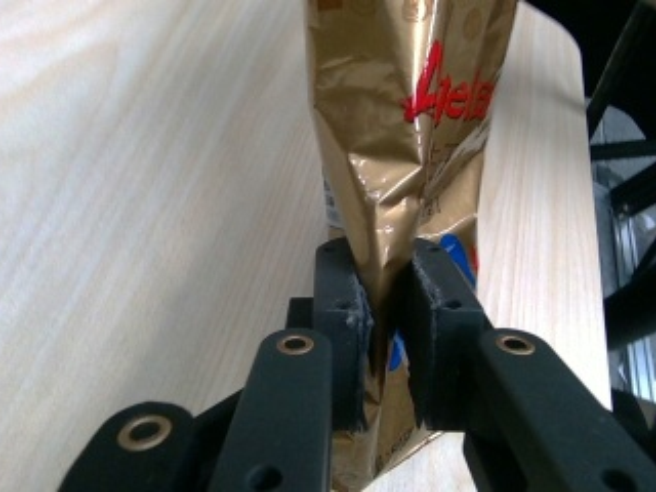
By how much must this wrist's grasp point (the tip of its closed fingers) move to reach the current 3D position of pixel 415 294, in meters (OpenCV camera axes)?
(0.004, 0.003, -0.027)

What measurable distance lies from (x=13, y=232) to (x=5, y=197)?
1.2cm

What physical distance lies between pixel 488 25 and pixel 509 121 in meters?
0.179

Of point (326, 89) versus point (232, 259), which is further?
point (232, 259)

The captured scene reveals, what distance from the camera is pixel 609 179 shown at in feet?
4.636

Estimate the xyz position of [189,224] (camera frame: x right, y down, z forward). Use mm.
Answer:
(-46, -7, 150)

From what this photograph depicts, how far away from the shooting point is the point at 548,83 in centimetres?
28.4

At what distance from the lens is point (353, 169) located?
84 millimetres

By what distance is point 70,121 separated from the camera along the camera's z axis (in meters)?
0.151

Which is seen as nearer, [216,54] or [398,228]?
[398,228]

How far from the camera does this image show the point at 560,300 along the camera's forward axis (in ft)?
0.651

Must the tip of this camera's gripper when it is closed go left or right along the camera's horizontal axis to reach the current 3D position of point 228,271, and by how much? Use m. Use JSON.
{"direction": "left", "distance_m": 0.046}

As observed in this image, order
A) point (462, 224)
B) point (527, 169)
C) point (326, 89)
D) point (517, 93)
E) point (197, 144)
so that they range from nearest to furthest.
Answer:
point (326, 89) < point (462, 224) < point (197, 144) < point (527, 169) < point (517, 93)

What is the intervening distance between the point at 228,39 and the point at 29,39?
0.245ft

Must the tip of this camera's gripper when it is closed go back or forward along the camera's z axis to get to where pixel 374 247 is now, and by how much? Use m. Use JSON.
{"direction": "back", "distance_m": 0.025}

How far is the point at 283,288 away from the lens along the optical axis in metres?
0.152

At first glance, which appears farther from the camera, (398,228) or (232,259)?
(232,259)

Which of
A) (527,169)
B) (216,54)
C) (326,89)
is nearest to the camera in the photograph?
(326,89)

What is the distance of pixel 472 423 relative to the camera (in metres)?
0.076

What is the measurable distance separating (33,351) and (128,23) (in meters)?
0.133

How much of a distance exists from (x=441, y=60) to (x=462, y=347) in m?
0.052

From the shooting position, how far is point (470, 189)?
0.368ft

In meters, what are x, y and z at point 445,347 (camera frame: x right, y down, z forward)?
(0.020, 0.017, 0.076)

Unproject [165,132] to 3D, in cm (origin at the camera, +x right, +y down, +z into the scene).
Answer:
(-5.9, -4.2, 16.3)

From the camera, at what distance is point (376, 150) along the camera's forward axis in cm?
8.4

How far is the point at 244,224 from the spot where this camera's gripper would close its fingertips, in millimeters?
63

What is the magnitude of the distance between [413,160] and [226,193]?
0.093 meters
